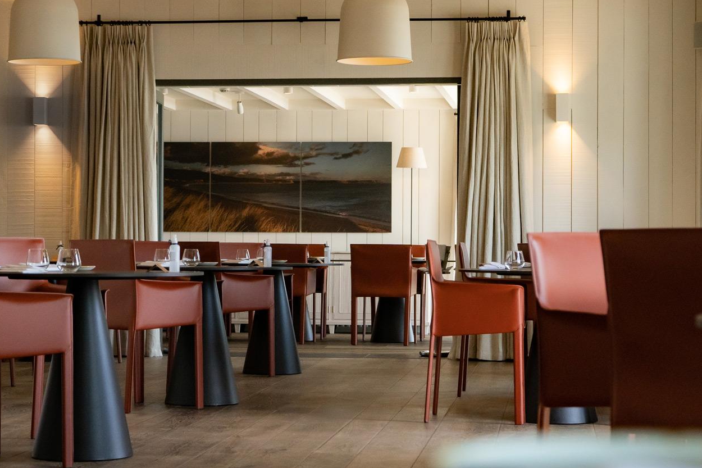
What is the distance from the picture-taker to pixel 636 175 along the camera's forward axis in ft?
27.6

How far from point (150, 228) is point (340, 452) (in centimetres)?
478

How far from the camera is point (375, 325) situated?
10.1 meters

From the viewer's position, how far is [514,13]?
28.0ft

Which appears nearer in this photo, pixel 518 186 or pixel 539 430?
pixel 539 430

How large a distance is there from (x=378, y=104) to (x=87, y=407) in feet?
30.3

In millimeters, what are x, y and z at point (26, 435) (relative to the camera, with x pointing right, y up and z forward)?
(-1573, -974, 4834)

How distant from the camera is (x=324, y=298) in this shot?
1022 centimetres

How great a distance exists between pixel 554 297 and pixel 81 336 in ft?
6.66

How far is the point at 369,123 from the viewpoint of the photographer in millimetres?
12897

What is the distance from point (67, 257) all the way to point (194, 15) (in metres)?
4.52

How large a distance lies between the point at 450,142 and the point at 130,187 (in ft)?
17.4

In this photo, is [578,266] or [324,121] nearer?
[578,266]

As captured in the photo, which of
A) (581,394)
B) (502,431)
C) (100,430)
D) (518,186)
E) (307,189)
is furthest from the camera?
(307,189)

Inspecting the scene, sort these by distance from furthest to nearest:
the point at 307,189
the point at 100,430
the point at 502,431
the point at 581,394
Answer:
the point at 307,189, the point at 502,431, the point at 100,430, the point at 581,394

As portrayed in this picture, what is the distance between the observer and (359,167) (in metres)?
12.8

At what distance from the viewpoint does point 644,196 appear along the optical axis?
8426 millimetres

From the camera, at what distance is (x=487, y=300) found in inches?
206

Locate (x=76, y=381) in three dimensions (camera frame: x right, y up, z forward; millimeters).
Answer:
(-1177, -633, 4273)

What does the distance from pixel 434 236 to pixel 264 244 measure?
5.85 metres

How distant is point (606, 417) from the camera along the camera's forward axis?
5575 millimetres

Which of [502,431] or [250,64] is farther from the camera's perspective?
[250,64]

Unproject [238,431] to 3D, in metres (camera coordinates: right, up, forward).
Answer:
(-0.55, -0.98, 4.93)
